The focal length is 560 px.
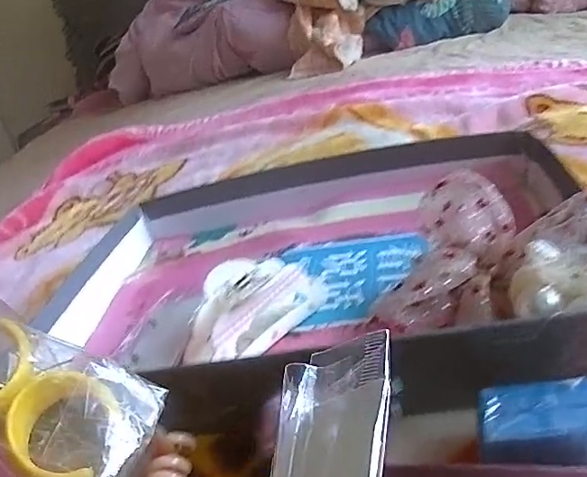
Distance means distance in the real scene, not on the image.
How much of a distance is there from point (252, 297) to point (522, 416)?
5.30 inches

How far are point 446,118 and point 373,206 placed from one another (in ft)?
0.746

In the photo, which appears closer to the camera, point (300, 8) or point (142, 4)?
point (300, 8)

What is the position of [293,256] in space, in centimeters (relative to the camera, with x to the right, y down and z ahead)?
(0.0, 1.1, 34.5)

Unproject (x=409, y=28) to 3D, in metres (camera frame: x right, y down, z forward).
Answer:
(0.247, -0.480, 1.158)

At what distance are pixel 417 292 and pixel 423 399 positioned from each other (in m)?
0.052

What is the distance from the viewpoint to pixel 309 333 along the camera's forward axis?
0.268m

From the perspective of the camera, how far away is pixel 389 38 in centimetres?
117.4

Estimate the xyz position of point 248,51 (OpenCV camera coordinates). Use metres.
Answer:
(-0.110, -0.466, 1.314)

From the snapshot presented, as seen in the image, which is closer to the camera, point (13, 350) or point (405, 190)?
point (13, 350)

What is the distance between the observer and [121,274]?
0.390m

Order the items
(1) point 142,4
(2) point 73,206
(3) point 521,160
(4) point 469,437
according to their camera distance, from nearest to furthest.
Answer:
(4) point 469,437 < (3) point 521,160 < (2) point 73,206 < (1) point 142,4

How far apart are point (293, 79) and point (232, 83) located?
25.8 centimetres

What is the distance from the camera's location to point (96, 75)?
2290 millimetres

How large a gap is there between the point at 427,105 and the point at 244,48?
82.0 cm

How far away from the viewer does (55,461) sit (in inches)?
5.53

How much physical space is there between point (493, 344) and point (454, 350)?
0.046ft

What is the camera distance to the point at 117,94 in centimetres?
185.8

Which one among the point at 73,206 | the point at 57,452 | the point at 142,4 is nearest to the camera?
the point at 57,452

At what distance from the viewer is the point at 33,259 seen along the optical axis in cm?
53.5

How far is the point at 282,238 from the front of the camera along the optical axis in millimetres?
379

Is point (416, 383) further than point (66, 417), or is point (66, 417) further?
point (416, 383)

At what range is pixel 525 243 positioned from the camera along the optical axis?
0.781 feet
